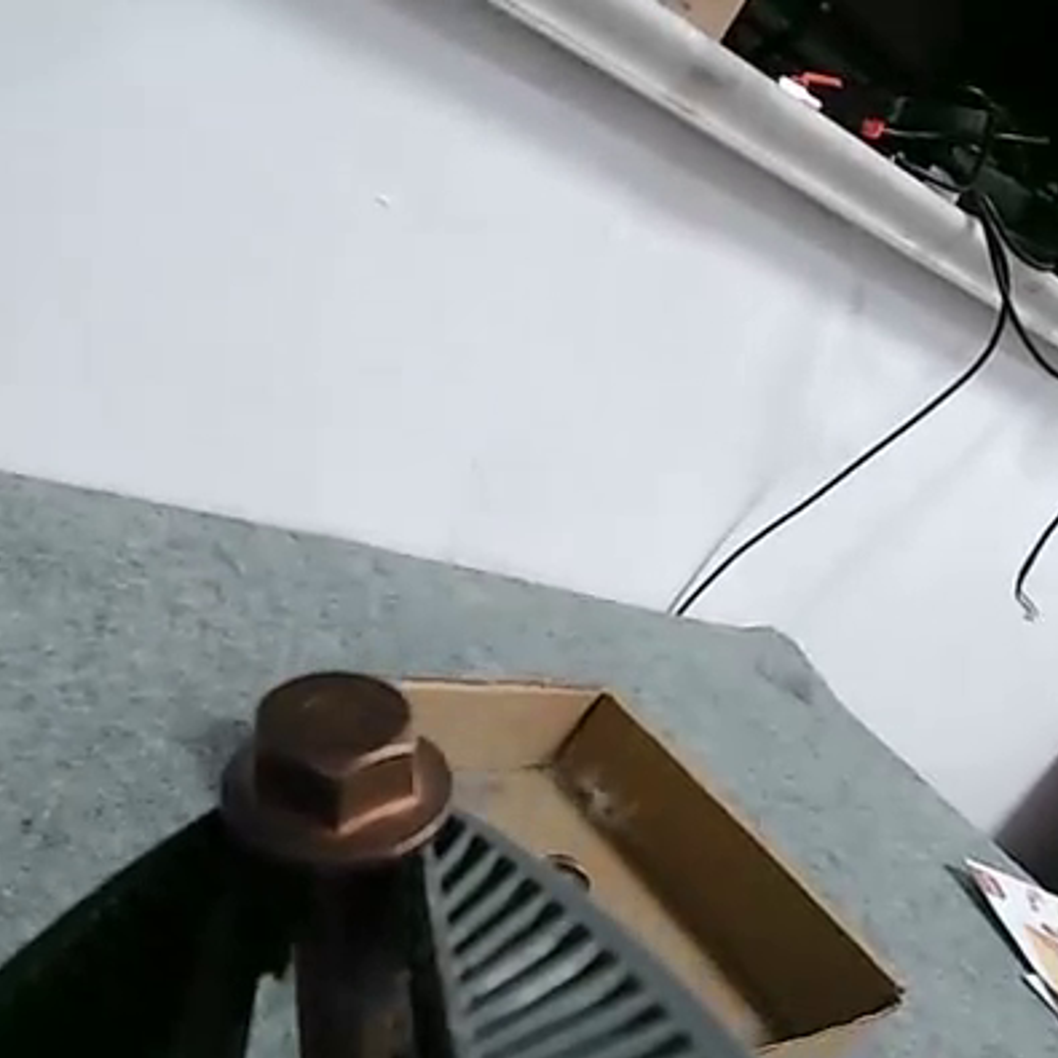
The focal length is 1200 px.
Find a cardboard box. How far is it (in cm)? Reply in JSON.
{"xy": [558, 764], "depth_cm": 46.9}
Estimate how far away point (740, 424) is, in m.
0.71
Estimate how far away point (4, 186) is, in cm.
44.0
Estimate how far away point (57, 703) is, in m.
0.35
